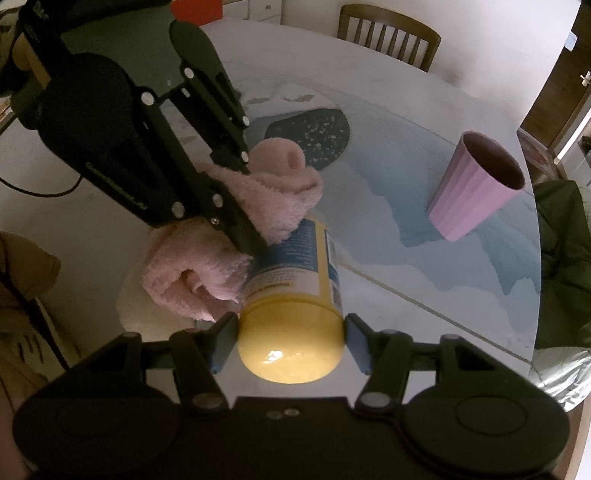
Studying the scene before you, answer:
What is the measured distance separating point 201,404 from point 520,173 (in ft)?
0.986

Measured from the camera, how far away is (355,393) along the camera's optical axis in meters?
0.191

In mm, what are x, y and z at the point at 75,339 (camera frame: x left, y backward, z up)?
(193, -183, -85)

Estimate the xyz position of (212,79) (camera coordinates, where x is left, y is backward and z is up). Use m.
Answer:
(0.048, -0.144, 0.095)

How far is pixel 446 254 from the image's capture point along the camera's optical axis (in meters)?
0.267

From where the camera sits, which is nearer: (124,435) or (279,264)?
(124,435)

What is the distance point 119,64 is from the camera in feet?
0.280

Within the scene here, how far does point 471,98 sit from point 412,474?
720 millimetres

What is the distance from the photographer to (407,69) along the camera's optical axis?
0.527 m

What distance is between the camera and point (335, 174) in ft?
1.010

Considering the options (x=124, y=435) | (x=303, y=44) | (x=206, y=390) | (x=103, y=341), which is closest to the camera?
(x=124, y=435)

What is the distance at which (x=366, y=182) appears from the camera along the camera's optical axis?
0.307 metres

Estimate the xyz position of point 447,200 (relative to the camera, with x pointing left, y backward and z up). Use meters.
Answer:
(-0.149, -0.249, 0.040)

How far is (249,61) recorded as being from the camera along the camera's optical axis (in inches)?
18.18

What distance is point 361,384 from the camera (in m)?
0.194

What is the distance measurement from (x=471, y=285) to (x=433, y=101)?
381 millimetres

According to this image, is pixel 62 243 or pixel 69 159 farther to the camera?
pixel 62 243

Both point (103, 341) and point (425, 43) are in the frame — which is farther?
point (425, 43)

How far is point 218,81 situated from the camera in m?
0.151

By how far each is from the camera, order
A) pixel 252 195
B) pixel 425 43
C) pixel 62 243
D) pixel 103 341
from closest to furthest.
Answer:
pixel 252 195, pixel 103 341, pixel 62 243, pixel 425 43

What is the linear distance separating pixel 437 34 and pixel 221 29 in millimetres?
884

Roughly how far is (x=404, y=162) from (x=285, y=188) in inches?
9.22

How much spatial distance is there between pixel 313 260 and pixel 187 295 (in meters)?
0.083
